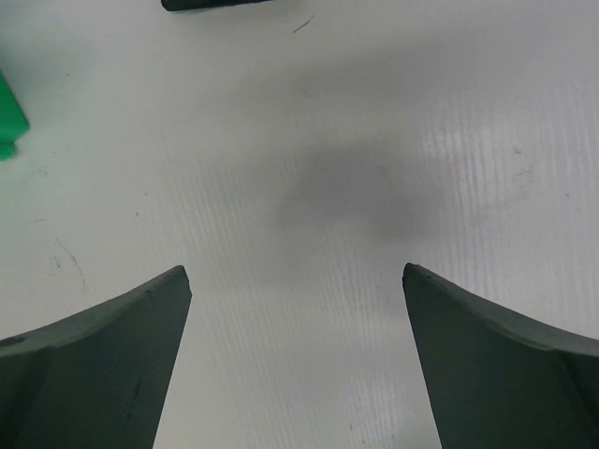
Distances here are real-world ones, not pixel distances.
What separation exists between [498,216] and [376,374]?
0.125 m

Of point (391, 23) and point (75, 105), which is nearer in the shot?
point (391, 23)

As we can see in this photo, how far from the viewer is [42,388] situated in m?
0.063

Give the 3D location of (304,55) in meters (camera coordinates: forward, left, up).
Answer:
(0.207, -0.002, 0.095)

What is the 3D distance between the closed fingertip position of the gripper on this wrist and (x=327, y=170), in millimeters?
84

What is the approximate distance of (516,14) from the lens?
0.591 feet

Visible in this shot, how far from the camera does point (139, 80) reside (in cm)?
23.3

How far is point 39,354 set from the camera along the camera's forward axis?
2.49 inches

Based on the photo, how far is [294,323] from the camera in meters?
0.244

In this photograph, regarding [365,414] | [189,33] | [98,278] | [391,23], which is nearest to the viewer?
[391,23]

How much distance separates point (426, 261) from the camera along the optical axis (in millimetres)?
213

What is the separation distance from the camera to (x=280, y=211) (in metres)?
0.228

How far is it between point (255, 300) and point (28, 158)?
0.198m

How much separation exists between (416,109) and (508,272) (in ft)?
0.347

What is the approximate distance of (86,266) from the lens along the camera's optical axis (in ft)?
0.906

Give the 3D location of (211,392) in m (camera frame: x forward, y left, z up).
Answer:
(0.282, 0.071, -0.132)

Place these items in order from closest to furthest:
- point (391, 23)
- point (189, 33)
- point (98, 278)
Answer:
point (391, 23), point (189, 33), point (98, 278)

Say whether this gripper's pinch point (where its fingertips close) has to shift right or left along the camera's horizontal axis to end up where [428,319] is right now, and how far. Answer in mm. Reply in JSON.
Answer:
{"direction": "right", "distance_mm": 44}

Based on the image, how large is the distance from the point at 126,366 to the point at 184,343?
194 millimetres

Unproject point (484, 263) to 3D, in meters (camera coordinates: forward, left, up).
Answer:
(0.207, -0.104, -0.023)

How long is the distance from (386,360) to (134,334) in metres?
0.178

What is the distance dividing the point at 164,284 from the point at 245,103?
0.137 m

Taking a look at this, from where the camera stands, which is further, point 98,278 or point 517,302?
point 98,278

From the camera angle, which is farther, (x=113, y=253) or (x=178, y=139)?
(x=113, y=253)

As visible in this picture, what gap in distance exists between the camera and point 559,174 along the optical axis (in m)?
0.191

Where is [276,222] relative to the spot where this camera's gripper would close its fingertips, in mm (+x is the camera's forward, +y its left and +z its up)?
(81, 14, 19)

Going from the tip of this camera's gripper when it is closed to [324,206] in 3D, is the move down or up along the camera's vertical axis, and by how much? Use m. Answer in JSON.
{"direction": "up", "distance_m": 0.028}
